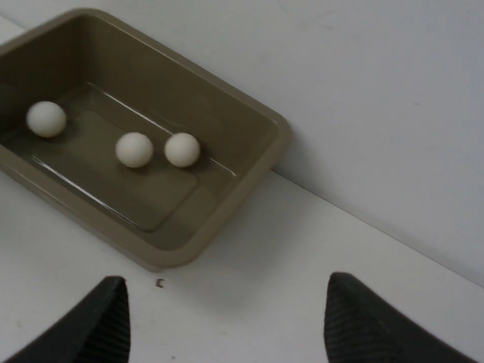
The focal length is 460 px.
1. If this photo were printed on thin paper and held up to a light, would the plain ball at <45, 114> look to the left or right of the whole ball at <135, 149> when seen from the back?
right
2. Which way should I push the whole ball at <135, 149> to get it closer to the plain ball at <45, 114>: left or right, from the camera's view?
left
